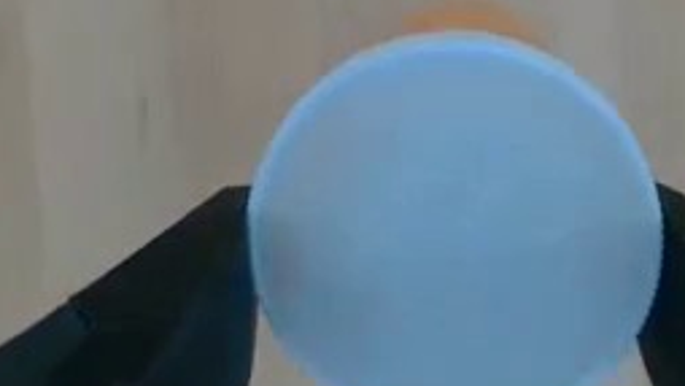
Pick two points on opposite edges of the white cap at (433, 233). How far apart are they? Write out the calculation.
Physical size ≈ 4.4 cm
Endpoints: (249, 233), (659, 233)
Size in the image = 659 - 249 = 410 px
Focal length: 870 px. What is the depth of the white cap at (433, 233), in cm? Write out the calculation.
Distance from the camera = focal length × physical size / size in the image = 870 × 4.4 / 410 = 9.3 cm
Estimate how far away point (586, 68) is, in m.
0.27
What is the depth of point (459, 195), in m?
0.09
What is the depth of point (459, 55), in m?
0.09
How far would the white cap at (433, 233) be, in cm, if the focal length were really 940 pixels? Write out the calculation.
Distance from the camera = focal length × physical size / size in the image = 940 × 4.4 / 410 = 10.1 cm
